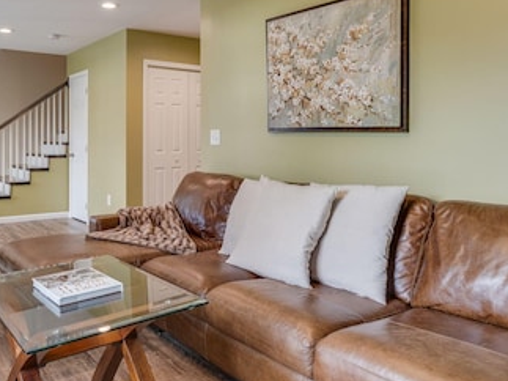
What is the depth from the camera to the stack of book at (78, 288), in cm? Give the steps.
Opposite edges: (35, 297), (116, 278)
True size parallel to the image plane ≈ 34.1 cm
Size in the image = sqrt((116 - 35)^2 + (297 - 278)^2) = 83 px
Focal length ≈ 470 px
Depth = focal length * true size / size in the image = 470 * 34.1 / 83 = 193.1 cm
